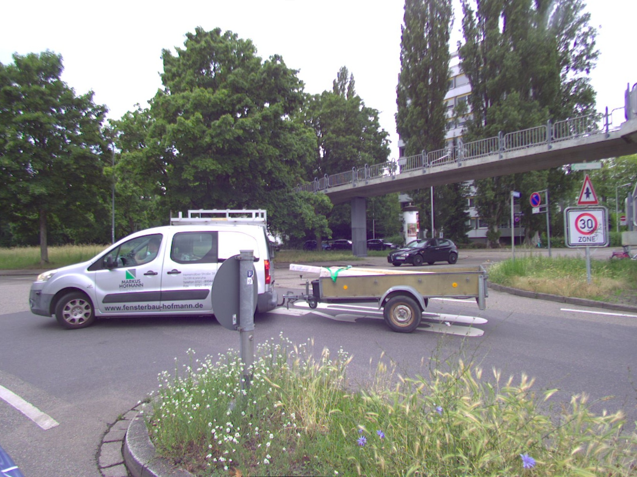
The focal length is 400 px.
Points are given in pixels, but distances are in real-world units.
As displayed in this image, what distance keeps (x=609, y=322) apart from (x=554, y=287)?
3246mm

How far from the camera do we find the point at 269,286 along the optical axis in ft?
21.8

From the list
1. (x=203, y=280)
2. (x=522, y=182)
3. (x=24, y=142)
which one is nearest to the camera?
(x=203, y=280)

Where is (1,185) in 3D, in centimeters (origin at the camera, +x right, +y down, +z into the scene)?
(-1675, -273, 1989)

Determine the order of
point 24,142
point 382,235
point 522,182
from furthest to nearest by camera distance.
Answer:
point 382,235 → point 522,182 → point 24,142

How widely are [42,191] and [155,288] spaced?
17.7 m

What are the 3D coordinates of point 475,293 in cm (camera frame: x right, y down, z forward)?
(227, 78, 595)

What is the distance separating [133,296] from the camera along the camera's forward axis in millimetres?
6434

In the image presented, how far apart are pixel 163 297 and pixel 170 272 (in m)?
0.42

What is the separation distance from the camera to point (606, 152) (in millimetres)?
18916

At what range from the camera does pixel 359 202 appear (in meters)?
30.3

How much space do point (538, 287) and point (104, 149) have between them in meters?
22.9

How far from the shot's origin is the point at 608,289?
973cm

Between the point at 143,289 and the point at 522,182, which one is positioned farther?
the point at 522,182

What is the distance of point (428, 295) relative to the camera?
602 centimetres

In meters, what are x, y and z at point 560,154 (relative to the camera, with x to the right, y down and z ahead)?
(11.66, -3.96, 20.05)

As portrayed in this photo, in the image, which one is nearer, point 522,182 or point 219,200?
point 219,200

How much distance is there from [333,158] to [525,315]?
28.7m

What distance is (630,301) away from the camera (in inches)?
346

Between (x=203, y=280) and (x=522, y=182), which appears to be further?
(x=522, y=182)

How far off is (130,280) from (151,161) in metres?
14.0

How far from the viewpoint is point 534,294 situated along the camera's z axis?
34.0ft

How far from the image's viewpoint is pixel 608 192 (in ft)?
241
